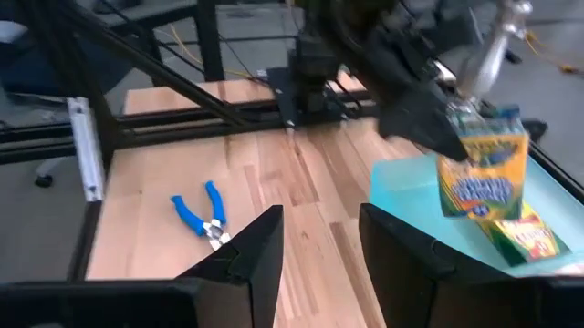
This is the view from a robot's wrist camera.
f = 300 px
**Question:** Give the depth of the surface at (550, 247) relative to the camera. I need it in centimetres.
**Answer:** 38 centimetres.

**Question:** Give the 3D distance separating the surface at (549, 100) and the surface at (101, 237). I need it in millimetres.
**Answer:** 2610 millimetres.

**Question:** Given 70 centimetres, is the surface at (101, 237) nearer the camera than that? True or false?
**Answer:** True.

